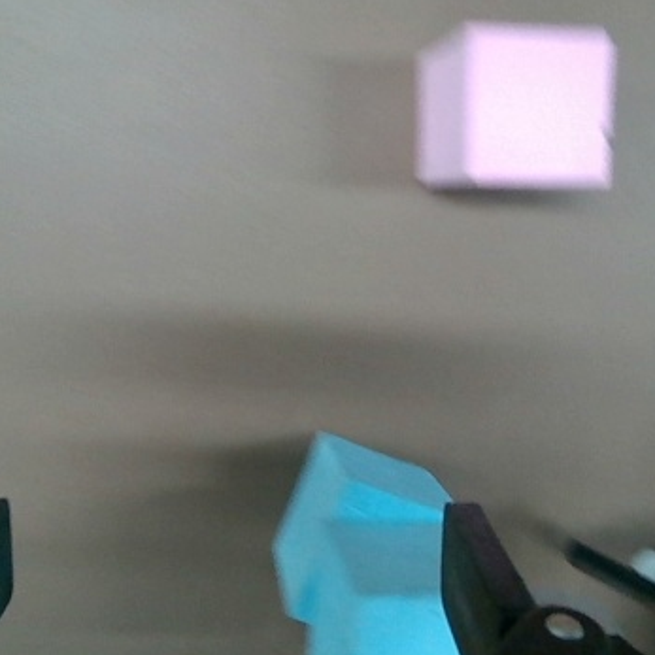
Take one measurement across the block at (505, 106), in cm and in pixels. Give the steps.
Physical size ≈ 8.9 cm
Edge pixels: (417, 105), (611, 109)
Size in pixels = √((611 - 417)² + (109 - 105)²) = 194 px
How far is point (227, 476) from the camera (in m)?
0.355
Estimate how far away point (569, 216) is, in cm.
36.7
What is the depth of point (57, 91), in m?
0.331
